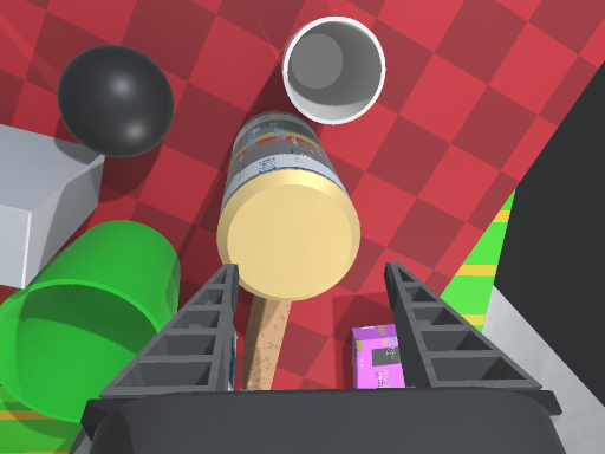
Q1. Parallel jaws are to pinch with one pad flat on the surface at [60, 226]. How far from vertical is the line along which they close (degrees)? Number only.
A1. 90

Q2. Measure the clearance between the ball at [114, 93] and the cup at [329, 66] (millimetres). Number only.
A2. 59

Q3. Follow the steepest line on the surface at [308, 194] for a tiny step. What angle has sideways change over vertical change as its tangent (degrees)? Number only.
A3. 89

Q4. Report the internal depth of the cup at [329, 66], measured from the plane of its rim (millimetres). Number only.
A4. 69

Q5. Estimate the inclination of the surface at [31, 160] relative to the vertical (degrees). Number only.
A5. 0

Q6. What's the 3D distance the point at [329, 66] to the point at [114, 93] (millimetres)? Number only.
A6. 120

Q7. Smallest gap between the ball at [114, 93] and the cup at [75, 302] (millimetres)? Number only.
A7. 46

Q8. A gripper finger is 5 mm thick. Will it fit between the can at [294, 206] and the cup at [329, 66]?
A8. Yes

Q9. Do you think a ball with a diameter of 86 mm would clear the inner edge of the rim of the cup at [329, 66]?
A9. No

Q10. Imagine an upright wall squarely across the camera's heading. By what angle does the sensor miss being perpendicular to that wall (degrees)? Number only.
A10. 23

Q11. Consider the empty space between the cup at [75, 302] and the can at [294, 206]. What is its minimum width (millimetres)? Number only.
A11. 57

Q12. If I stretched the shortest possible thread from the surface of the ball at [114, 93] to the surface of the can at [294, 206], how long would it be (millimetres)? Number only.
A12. 35

